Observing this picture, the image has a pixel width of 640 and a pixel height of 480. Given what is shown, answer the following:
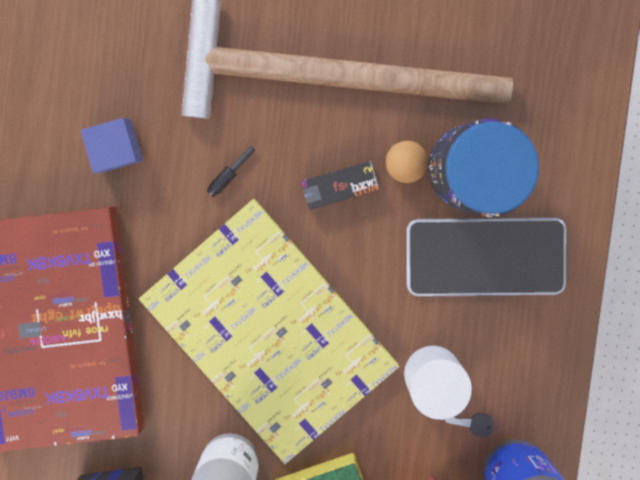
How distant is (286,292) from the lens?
0.982 meters

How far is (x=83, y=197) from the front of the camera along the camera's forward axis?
99.2cm

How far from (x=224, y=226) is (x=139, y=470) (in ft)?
0.831

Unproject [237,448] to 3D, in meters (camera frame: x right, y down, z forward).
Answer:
(-0.078, 0.196, 0.963)

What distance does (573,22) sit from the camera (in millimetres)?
979

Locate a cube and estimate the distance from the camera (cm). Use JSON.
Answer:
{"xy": [111, 145], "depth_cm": 94.7}

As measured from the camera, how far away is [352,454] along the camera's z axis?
1003 mm

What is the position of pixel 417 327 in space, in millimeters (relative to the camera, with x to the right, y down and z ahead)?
(95, 86, 1000)

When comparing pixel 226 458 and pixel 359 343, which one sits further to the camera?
pixel 359 343

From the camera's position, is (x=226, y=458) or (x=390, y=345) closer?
(x=226, y=458)

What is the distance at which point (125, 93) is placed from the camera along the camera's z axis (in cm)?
98.5

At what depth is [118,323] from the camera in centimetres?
96.5

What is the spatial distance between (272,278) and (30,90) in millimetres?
295

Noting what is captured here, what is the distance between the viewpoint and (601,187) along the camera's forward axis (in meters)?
0.990

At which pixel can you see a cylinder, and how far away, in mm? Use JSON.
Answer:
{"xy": [437, 382], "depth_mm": 933}

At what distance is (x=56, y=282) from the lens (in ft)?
3.159

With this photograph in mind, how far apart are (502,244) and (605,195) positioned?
0.111 meters

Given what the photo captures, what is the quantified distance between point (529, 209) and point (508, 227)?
0.094ft
